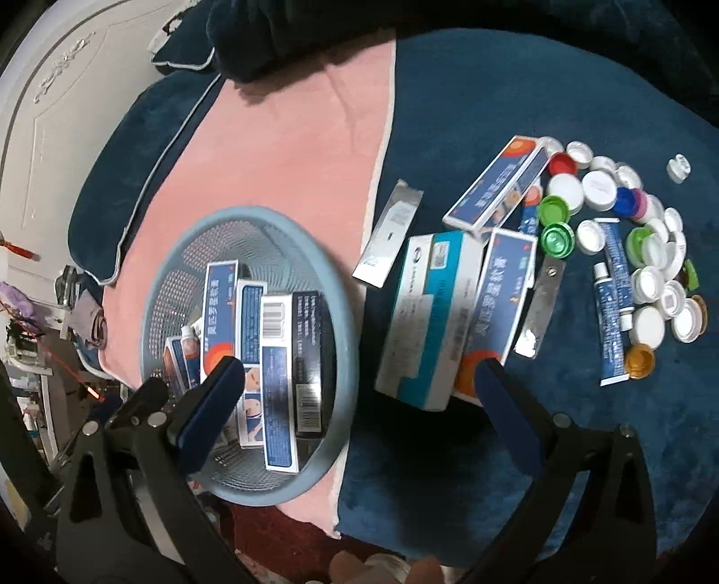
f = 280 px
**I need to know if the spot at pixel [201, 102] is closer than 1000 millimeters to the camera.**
yes

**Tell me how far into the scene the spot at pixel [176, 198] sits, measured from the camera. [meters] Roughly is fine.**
Around 0.41 meters.

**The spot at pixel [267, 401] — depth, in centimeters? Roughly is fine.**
About 17 centimeters from the camera.

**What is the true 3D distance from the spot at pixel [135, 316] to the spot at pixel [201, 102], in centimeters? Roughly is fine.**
About 51 centimeters.

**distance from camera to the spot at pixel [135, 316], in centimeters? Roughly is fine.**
36 centimeters from the camera.

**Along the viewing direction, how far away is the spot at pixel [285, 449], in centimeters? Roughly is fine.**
Somewhere near 16 centimeters.

